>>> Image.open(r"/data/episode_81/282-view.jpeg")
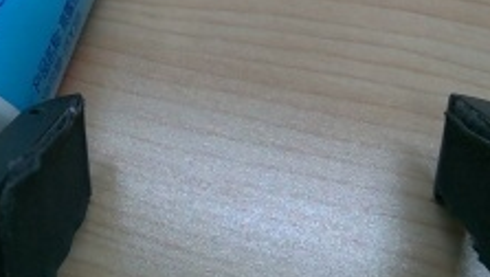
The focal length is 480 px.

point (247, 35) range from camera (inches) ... 4.9
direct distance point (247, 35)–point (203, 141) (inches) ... 1.3
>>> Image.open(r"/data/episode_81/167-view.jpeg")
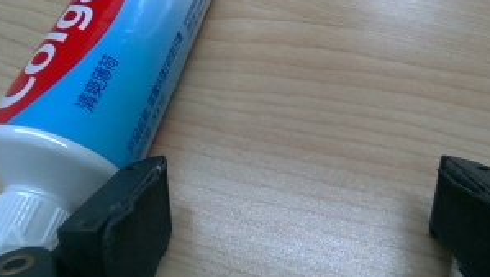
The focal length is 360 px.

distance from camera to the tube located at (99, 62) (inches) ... 3.7
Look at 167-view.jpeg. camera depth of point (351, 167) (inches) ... 4.4
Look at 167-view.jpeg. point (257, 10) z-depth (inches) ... 6.0
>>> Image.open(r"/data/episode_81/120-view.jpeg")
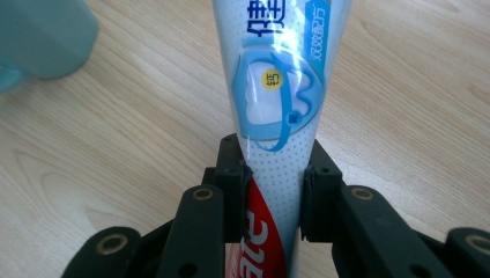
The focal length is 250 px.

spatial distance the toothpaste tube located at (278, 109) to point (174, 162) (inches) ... 5.0
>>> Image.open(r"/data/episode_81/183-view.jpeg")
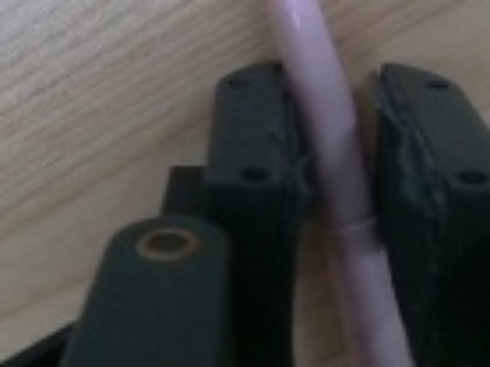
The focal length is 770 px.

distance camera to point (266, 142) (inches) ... 3.2
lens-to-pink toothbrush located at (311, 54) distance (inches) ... 3.7
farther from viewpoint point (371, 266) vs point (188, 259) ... point (371, 266)
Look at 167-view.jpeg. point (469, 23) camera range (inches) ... 5.6
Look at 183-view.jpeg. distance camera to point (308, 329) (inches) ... 4.4
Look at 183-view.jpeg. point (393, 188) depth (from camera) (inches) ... 3.5
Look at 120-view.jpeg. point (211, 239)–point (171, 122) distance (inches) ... 5.6
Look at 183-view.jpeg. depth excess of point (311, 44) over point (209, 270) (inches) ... 1.0
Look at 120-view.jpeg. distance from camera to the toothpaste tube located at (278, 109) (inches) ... 2.7
